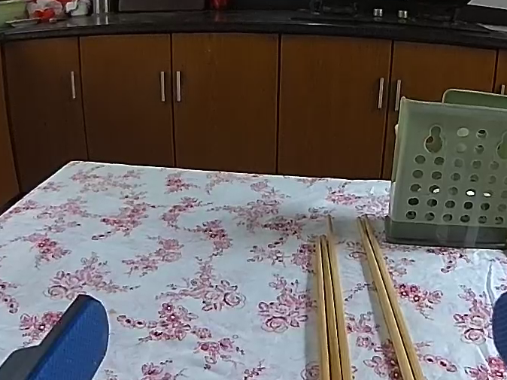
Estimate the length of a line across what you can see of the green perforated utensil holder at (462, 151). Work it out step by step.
Actual size ≈ 15.3 cm
Edges: (455, 245), (472, 91)
Apparent size = √((472 - 455)² + (245 - 91)²) = 155 px
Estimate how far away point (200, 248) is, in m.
0.414
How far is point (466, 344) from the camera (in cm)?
30.1
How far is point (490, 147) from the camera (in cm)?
39.4
